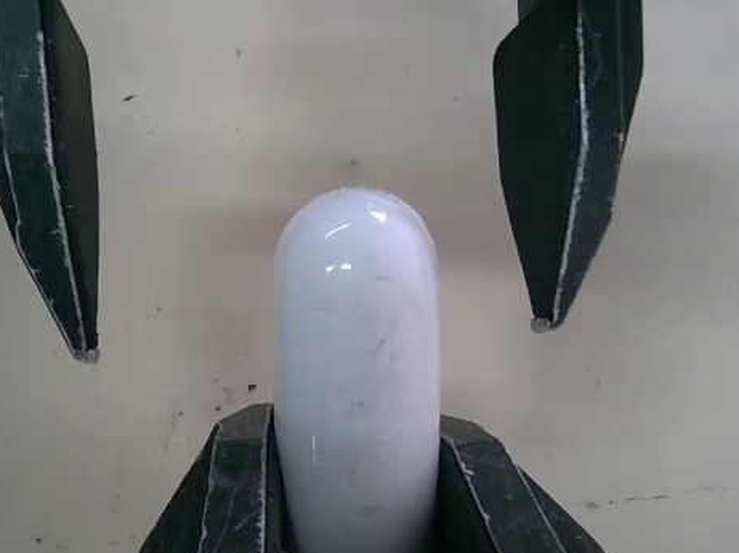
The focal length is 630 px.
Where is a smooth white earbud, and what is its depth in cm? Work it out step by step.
Pixel: (355, 258)
Edge pixels: (274, 393), (440, 393)
Size in pixels = 440 − 274 = 166 px
Actual size ≈ 2.0 cm
Distance = focal length × actual size ÷ size in pixels = 630 × 2.0 ÷ 166 = 7.6 cm
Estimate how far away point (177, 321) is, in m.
0.153
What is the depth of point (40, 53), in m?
0.083
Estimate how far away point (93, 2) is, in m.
0.183
